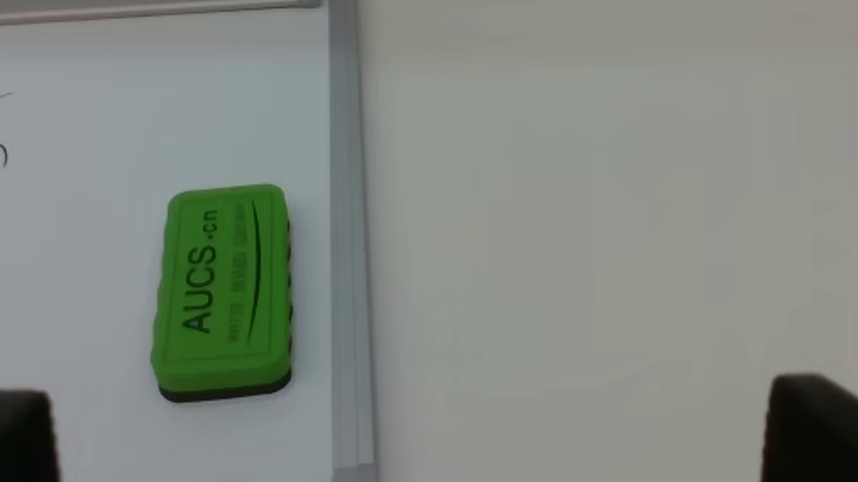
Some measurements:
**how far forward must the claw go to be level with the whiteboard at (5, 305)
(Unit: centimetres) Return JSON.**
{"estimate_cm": 33.0}

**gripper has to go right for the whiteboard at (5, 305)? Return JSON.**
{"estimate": false}

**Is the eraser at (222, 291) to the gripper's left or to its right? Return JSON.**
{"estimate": "left"}

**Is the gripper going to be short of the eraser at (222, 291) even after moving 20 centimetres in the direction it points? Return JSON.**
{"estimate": true}

